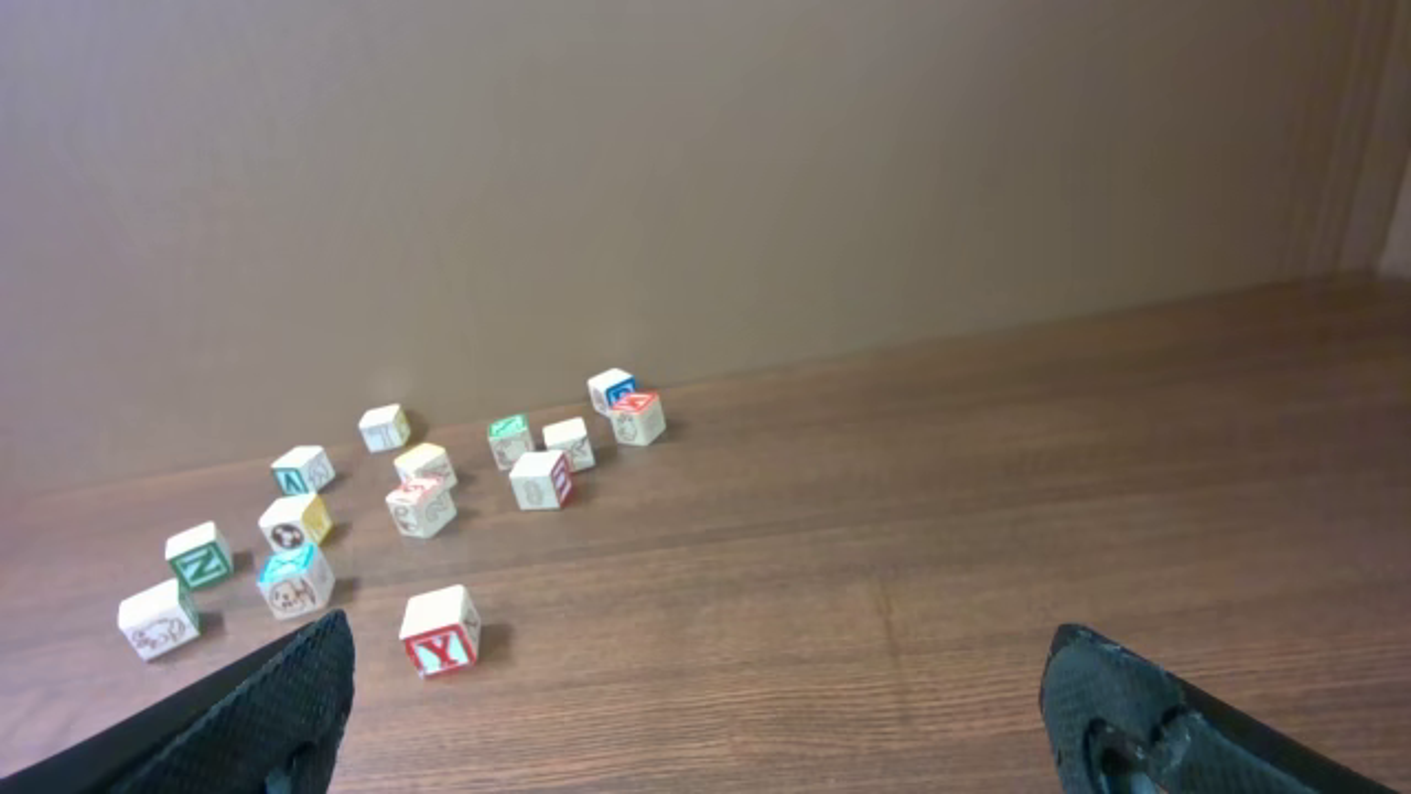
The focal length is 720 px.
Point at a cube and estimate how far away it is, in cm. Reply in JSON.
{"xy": [437, 631], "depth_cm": 36.0}
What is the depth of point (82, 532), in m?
0.599
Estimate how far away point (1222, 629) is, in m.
0.305
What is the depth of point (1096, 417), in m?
0.470
